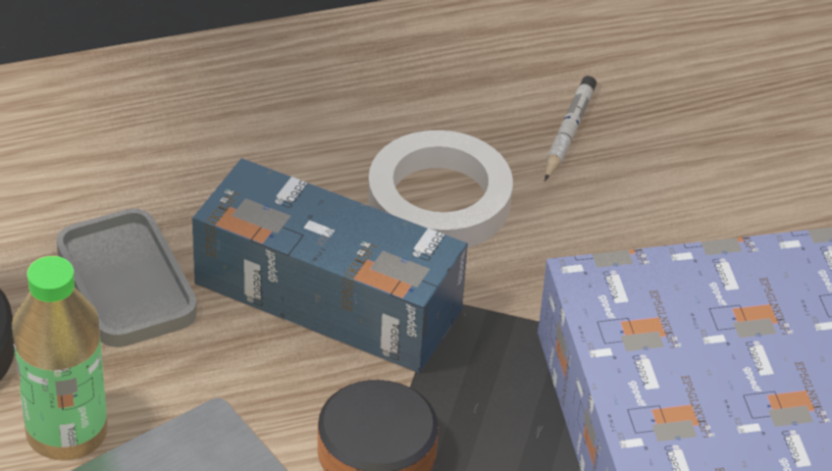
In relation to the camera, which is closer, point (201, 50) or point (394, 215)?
point (394, 215)

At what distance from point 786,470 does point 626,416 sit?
11.3 cm

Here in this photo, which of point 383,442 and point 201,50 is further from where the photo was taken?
point 201,50

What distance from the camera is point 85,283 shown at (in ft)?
5.58

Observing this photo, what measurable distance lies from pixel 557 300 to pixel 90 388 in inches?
13.31

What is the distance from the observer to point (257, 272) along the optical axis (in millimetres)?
1662

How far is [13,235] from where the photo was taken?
5.698ft

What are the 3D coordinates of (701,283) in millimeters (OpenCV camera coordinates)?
(206, 34, 1618)

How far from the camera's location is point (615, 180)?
181.1 cm

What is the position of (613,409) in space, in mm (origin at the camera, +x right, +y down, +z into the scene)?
(135, 119, 1529)

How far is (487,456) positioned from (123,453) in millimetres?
258

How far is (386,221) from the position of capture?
166.1 centimetres

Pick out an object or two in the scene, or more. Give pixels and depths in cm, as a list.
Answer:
- can (377,429): 156.7 cm
- marker (570,125): 183.7 cm

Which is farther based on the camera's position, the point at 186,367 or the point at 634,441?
the point at 186,367

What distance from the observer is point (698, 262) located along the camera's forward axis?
1.63 m

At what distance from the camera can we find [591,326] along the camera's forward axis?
1.58 meters

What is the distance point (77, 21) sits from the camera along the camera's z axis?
10.159 ft

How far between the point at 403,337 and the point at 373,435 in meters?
0.10
